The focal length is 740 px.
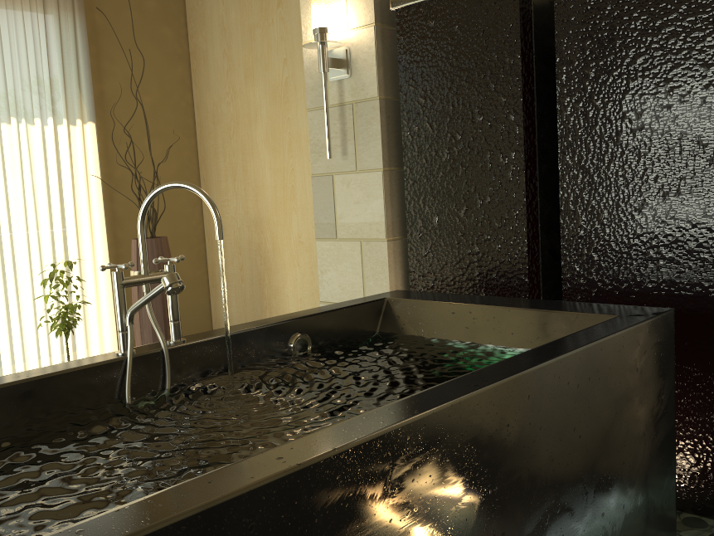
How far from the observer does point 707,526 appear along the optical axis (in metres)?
2.37

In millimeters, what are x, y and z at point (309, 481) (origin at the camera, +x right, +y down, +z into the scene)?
(-73, 328, 1125)

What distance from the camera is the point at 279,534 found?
42.6 inches

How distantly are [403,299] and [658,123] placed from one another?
3.39 feet

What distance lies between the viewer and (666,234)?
2442 mm

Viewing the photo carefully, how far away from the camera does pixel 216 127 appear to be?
14.9ft

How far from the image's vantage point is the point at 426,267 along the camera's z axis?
124 inches

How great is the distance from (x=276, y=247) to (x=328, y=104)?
1230 millimetres

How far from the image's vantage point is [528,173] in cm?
279

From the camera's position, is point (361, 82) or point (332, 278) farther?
point (332, 278)

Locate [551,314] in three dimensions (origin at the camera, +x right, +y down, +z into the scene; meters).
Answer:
(0.60, 0.14, 2.26)

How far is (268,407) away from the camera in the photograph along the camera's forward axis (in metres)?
1.80

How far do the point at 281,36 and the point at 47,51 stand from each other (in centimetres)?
126

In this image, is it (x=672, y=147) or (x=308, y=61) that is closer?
(x=672, y=147)

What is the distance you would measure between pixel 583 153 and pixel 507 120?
333mm

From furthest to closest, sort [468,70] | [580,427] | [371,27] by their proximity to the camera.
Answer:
[371,27] > [468,70] > [580,427]

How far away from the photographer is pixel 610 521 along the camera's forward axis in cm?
191

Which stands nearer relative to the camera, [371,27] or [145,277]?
[145,277]

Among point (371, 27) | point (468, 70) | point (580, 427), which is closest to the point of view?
point (580, 427)

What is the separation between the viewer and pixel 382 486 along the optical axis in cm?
125

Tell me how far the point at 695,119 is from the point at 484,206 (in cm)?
83

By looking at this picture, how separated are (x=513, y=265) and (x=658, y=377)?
0.85 m

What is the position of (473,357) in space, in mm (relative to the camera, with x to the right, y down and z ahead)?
(346, 266, 2199)
